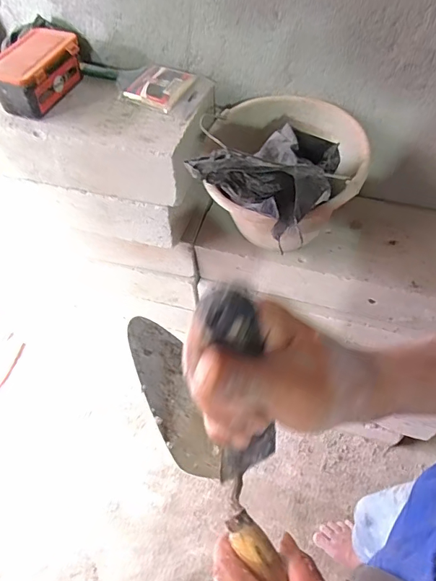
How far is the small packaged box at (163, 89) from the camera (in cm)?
67.9
